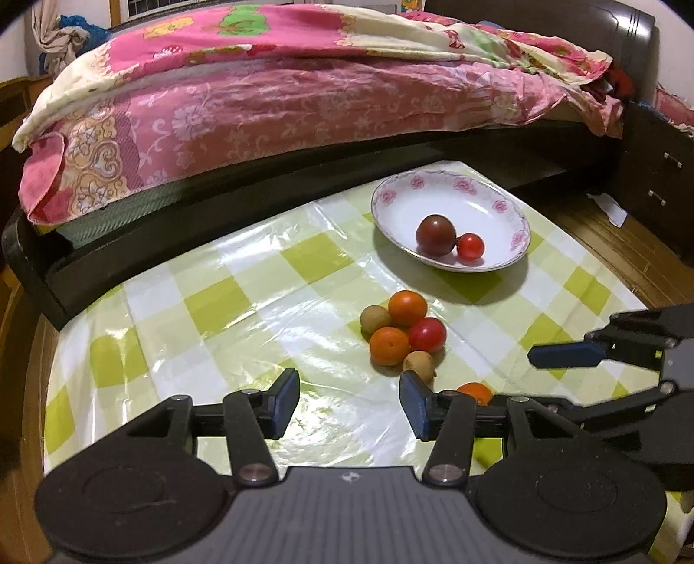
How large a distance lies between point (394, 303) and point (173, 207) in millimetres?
253

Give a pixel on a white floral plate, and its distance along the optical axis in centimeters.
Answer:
[512, 204], 34.8 centimeters

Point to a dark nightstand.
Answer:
(655, 174)

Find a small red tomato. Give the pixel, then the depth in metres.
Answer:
(471,246), 0.308 metres

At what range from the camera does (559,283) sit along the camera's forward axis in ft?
1.026

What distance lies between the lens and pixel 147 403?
21.4cm

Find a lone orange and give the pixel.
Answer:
(475, 391)

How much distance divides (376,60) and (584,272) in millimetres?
391

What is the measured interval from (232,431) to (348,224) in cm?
31.4

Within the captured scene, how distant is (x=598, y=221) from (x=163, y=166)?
1.314 m

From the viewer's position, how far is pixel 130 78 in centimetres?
21.7

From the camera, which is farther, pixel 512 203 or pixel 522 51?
pixel 522 51

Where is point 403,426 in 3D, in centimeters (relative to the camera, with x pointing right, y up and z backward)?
(4.0, -9.2, -22.2)

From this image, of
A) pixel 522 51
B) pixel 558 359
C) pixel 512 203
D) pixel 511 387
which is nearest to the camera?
pixel 558 359

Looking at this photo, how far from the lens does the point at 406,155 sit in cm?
42.5

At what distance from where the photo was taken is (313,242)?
0.344 meters

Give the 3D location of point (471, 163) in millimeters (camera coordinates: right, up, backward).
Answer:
(219, 246, -514)

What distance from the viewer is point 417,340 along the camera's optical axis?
0.807ft

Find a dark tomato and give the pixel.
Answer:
(436, 234)

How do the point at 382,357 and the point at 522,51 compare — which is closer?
the point at 382,357

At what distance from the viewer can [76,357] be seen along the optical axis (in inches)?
8.96

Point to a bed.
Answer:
(304, 87)

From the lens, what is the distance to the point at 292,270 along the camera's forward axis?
1.043 feet
